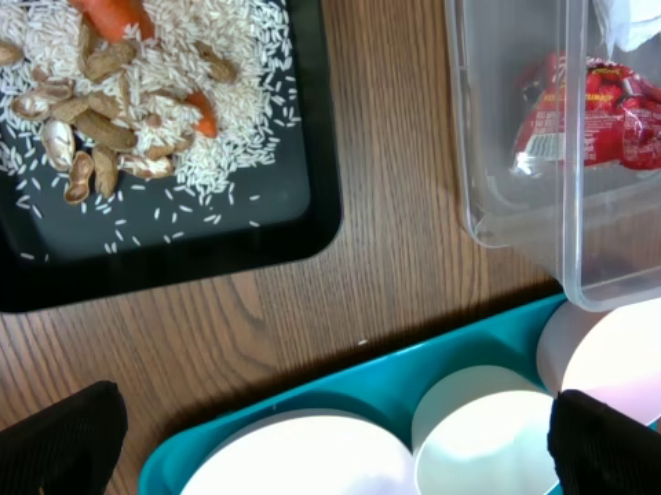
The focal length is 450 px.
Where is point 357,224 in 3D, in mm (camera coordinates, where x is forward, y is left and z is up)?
(285, -17, 14)

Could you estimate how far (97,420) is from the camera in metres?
0.085

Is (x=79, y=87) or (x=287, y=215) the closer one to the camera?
(x=79, y=87)

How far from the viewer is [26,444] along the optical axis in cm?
6.7

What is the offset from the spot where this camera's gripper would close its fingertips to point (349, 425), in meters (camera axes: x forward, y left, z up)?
(0.213, -0.012, -0.089)

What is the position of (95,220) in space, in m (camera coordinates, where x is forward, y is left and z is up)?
(0.246, 0.129, 0.015)

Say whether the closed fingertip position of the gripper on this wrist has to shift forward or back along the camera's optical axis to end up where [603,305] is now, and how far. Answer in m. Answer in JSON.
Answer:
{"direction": "forward", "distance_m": 0.117}

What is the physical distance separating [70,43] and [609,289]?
0.937 ft

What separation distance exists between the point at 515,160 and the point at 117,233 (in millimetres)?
240

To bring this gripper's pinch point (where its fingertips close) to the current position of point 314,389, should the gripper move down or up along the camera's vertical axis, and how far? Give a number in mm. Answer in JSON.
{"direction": "down", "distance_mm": 66}

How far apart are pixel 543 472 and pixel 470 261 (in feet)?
0.557

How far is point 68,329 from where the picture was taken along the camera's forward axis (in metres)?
0.265

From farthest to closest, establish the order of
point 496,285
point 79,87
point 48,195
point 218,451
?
point 496,285 → point 218,451 → point 48,195 → point 79,87

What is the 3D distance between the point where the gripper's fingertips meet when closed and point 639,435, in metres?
0.055

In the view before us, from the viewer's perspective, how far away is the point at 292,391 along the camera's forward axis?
0.300 meters

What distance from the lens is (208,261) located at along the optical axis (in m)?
0.246

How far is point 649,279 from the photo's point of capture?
227mm

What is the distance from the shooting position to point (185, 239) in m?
0.260

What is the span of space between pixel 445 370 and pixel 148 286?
0.221 meters

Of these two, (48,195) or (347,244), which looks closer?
(48,195)

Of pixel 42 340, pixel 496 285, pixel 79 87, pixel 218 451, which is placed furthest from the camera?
pixel 496 285

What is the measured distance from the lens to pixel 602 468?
76 millimetres

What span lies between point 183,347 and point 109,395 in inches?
8.04

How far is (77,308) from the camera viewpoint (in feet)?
0.862

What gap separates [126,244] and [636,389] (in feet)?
1.268

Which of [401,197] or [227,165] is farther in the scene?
[401,197]

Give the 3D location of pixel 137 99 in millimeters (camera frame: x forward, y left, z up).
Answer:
(209, 90, 69)
